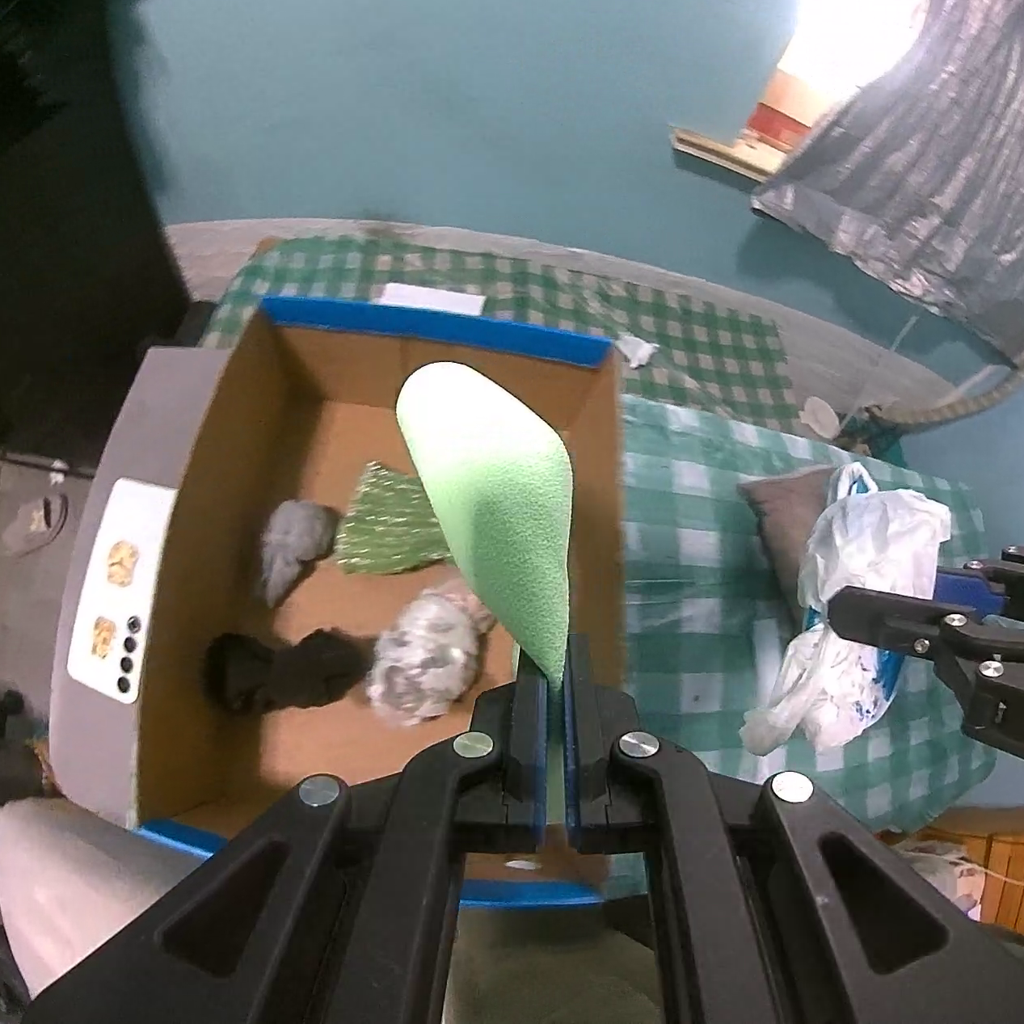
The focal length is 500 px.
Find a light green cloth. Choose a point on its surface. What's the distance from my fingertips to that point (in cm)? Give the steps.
Where the fingertips would meet: at (547, 646), depth ≈ 13.1 cm
Light green cloth: at (498, 499), depth ≈ 11.0 cm
Ahead = object depth - fingertip depth = 11.0 - 13.1 = -2.1 cm
Right of the fingertips ≈ -1.1 cm
Down from the fingertips ≈ -3.9 cm
Distance = sqrt(ahead^2 + right^2 + down^2) = sqrt((-2.1)^2 + (-1.1)^2 + (-3.9)^2) = 4.6 cm
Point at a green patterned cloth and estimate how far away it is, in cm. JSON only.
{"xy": [388, 530], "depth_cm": 31.0}
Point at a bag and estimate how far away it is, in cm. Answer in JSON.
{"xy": [865, 556], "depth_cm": 13.9}
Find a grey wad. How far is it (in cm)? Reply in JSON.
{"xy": [292, 539], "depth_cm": 27.7}
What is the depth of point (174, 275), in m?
0.806
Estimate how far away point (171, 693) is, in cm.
18.8
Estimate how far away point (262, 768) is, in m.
0.249
